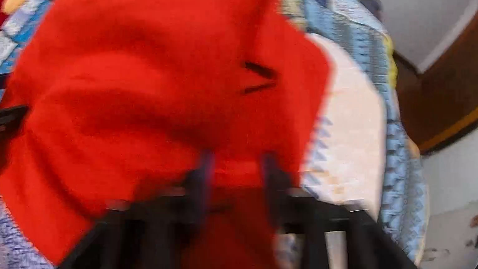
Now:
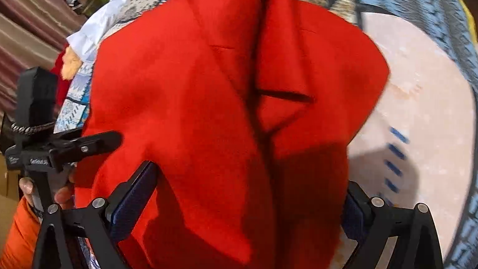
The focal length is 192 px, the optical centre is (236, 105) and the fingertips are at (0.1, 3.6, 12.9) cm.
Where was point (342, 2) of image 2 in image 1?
[296, 21]
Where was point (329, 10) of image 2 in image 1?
[285, 23]
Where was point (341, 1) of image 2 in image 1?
[296, 20]
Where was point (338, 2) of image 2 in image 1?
[292, 20]
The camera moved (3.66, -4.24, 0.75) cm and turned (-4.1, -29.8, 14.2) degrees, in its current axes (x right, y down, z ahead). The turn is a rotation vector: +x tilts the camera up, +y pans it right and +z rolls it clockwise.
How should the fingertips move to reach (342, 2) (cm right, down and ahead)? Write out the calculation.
Same point in image 1: (296, 21)
Lens distortion: too large to triangulate
Depth by eye ≈ 11.7 cm
Right of the camera ≈ 8.2 cm
Down from the camera ≈ -8.0 cm
Offset = (right, down, depth) - fingertips = (8.2, -8.0, 11.7) - (0.1, 3.6, 12.9) = (8.1, -11.6, -1.2) cm
If I closed now, would that point be between the fingertips? no
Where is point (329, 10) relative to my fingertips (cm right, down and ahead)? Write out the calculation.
Same point in image 1: (285, 23)
Lens distortion: too large to triangulate
Depth by eye ≈ 11.9 cm
Right of the camera ≈ 7.0 cm
Down from the camera ≈ -7.1 cm
Offset = (right, down, depth) - fingertips = (7.0, -7.1, 11.9) - (0.1, 3.6, 12.9) = (6.9, -10.7, -1.0) cm
If I closed now, would that point be between the fingertips? no
